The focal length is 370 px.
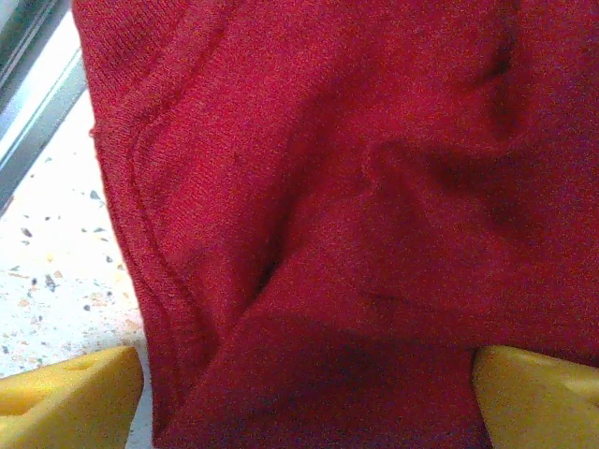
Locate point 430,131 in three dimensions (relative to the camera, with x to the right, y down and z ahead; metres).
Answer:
(0.027, -0.020, 0.076)

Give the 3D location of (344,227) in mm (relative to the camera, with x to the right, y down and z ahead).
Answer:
(10, 0, 82)

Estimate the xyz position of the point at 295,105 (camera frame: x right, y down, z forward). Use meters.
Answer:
(-0.001, -0.025, 0.073)

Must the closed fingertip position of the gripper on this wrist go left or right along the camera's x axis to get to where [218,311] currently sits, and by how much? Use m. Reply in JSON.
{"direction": "left", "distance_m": 0.022}

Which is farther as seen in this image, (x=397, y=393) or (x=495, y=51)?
(x=397, y=393)

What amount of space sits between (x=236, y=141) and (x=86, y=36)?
0.036 metres

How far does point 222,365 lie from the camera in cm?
8.9

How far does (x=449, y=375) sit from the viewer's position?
0.093 meters

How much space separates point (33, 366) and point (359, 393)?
0.090m

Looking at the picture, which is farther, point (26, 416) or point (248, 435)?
point (248, 435)

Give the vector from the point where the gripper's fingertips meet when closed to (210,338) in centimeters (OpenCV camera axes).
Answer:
(-2.5, -0.6, 0.1)

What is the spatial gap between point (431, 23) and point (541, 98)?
2.6cm

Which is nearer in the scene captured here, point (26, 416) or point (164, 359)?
point (26, 416)

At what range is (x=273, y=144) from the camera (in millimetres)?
75

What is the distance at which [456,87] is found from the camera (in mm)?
77

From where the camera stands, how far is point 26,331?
0.318 feet

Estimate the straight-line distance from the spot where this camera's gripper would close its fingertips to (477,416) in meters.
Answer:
0.046

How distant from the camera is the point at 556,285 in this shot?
8.3cm

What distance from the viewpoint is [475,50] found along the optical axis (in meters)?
0.074

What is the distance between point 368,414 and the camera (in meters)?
0.096

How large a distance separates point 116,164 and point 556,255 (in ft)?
0.327

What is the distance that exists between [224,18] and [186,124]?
0.87 inches

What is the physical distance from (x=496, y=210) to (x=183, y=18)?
78 millimetres

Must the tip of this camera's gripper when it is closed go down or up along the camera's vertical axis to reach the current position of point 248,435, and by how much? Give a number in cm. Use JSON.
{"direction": "down", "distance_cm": 1.9}

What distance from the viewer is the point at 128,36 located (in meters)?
0.072
